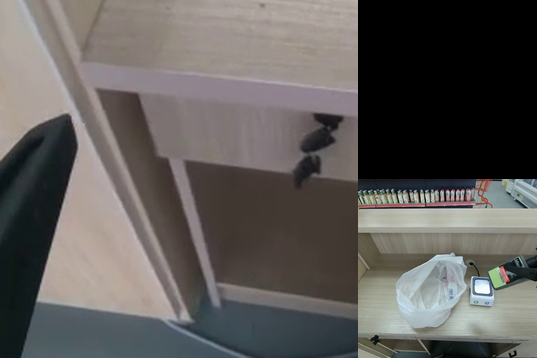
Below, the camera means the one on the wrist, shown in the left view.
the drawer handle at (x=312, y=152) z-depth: 15.4 inches
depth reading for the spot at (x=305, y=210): 36.4 inches
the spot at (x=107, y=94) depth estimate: 16.9 inches
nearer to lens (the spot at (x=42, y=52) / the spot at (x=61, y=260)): the spot at (x=42, y=52)
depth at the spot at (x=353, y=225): 35.5 inches
